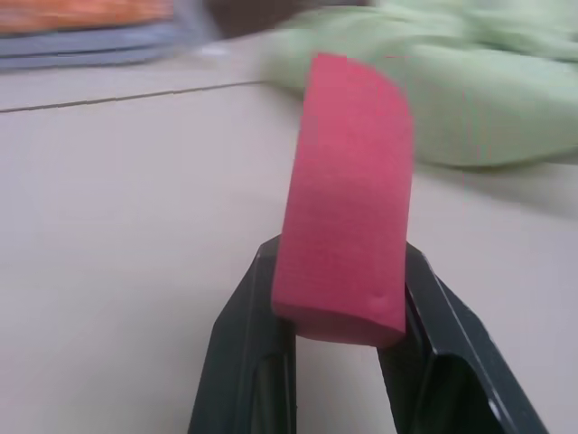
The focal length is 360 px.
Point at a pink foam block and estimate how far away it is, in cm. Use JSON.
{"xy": [338, 287], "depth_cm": 5.8}
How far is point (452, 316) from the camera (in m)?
0.061
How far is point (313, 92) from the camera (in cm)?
7.4
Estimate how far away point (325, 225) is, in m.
0.062
